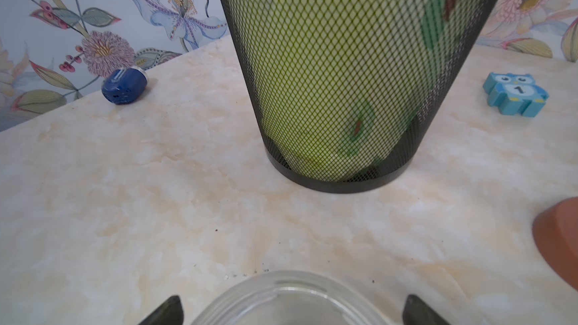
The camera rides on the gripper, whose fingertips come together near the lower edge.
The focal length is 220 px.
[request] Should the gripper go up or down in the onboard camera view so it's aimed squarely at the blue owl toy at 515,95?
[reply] Up
